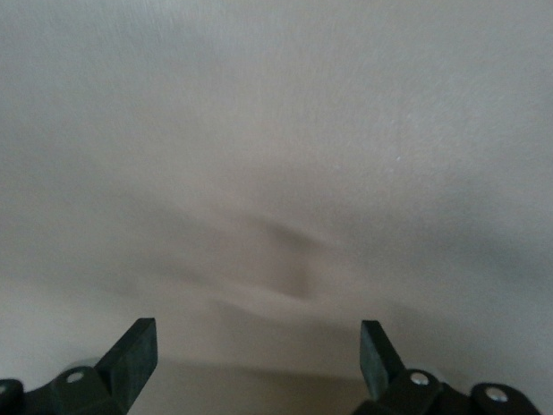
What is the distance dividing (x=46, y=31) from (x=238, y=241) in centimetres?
12.2

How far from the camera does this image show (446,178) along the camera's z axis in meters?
0.163

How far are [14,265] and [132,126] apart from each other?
0.323 ft

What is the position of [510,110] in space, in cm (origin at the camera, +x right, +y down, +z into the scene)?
(10.5, -4.4, 15.3)

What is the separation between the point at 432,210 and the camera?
6.61 inches

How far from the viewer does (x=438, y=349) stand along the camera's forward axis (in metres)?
0.193

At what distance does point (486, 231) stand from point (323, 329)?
98 mm

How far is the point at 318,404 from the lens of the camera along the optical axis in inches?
8.10

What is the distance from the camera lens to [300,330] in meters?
0.189

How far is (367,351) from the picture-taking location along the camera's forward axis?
0.138 meters

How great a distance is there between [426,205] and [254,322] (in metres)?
0.108

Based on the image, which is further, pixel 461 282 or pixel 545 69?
pixel 461 282

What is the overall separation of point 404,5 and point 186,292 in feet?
0.550

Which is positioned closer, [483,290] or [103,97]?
[103,97]

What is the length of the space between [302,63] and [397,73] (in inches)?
1.64

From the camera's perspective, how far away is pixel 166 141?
158 millimetres

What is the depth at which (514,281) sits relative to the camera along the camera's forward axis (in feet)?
0.589

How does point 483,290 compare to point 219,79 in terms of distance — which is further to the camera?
point 483,290

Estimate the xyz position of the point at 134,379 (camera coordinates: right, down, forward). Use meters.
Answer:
(-0.053, 0.064, 0.128)

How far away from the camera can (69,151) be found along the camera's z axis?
0.160 metres

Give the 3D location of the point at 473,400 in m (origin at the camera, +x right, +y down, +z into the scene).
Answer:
(0.056, 0.055, 0.097)
